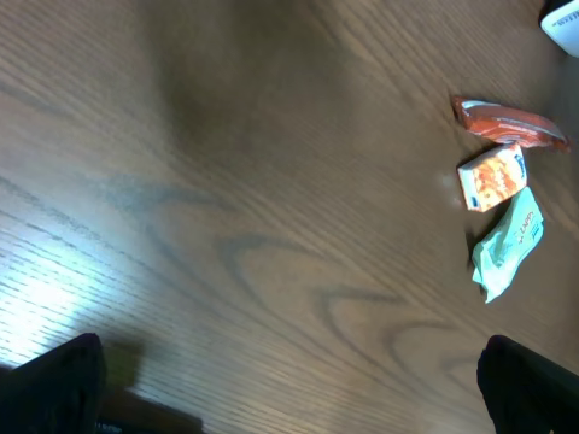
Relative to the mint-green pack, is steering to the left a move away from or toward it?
Away from.
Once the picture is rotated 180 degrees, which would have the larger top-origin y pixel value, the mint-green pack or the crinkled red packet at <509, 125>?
The crinkled red packet.
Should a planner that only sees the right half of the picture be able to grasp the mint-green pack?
Yes.
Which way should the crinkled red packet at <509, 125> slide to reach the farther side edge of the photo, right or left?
Left.
